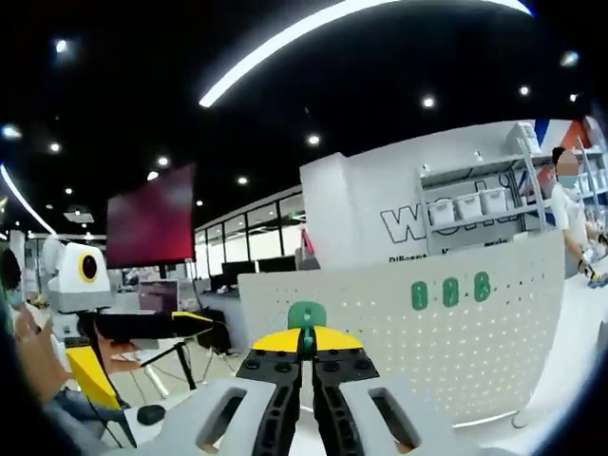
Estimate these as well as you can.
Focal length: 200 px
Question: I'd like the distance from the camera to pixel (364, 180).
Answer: 2.77 metres

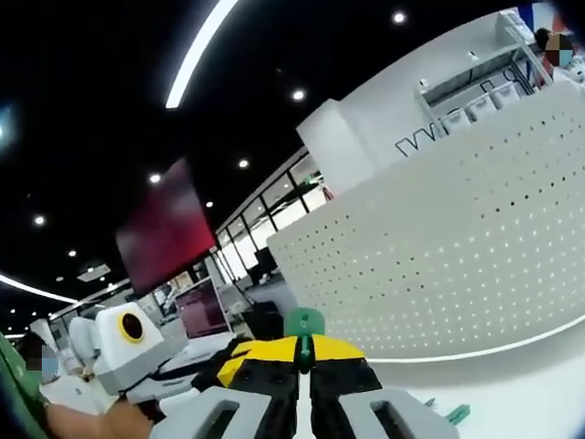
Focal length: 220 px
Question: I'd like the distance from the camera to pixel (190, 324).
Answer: 0.81 metres

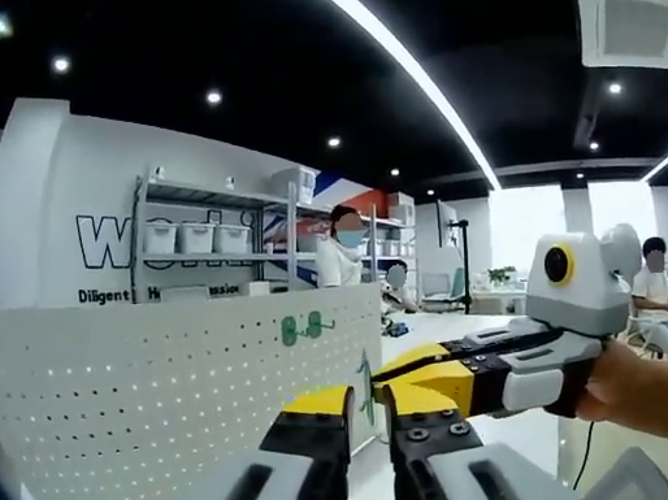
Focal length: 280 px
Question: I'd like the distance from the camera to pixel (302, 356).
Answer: 0.40 metres

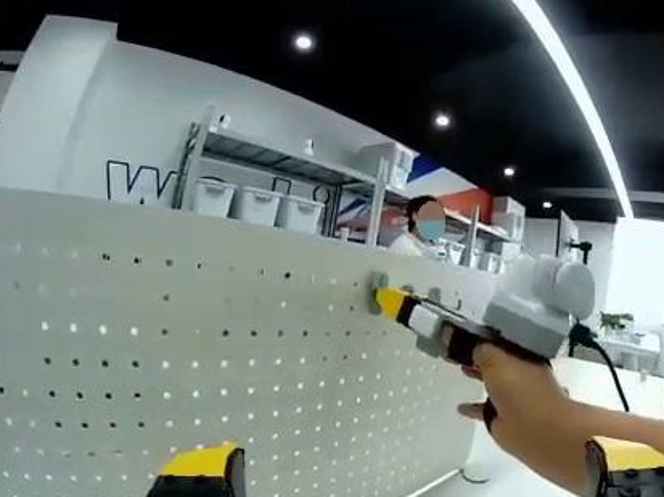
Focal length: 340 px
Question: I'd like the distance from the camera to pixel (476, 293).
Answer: 0.47 metres

